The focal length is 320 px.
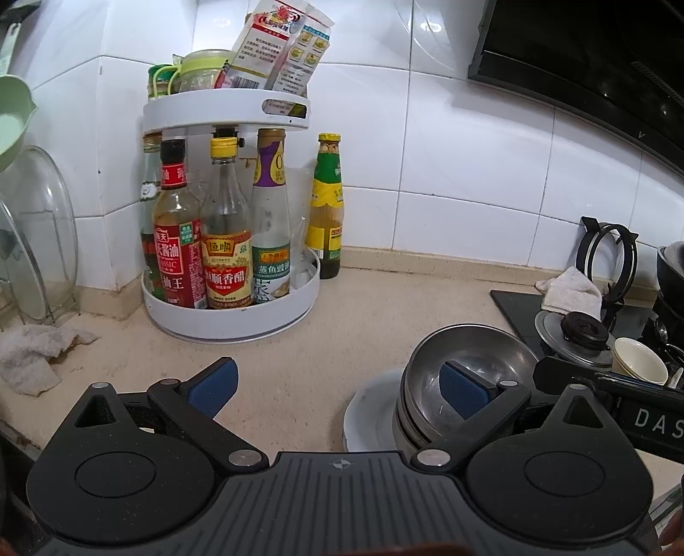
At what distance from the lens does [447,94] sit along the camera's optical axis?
0.50 meters

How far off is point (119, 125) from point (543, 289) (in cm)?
86.9

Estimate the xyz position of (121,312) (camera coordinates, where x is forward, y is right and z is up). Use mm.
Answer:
(418, -347, -36)

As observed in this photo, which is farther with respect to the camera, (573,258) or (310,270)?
(573,258)

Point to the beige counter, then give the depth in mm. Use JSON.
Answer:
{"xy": [364, 308], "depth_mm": 514}

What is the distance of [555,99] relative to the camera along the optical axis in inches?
16.50

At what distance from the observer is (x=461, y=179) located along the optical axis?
574 millimetres

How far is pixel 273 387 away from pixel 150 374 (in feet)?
0.52

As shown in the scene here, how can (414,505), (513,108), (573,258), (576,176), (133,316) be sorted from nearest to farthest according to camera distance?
(414,505)
(133,316)
(513,108)
(576,176)
(573,258)

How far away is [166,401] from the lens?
0.269ft

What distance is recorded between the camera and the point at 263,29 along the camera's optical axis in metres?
0.24

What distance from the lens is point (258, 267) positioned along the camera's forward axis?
0.41 m

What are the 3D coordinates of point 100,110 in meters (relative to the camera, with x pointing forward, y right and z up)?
(0.297, -0.338, 0.250)

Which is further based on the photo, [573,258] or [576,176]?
[573,258]

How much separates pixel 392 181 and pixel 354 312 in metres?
0.27

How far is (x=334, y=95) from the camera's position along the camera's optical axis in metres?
0.52

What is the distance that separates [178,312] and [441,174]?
1.697ft

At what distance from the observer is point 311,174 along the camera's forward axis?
0.58m
